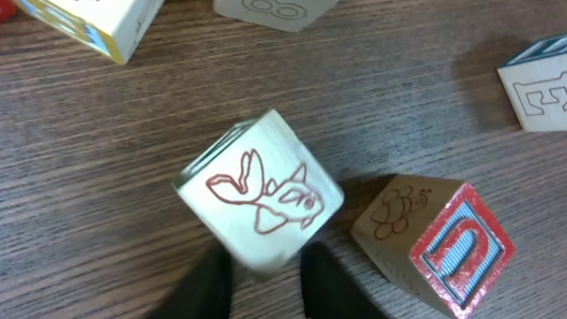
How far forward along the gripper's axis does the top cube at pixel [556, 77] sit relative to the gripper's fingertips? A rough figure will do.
6 centimeters
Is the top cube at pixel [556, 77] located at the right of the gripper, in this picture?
yes
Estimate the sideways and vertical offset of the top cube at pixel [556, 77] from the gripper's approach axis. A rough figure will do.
11 centimeters right / 4 centimeters up
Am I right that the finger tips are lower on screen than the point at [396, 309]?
no
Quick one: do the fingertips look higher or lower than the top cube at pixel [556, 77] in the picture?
lower
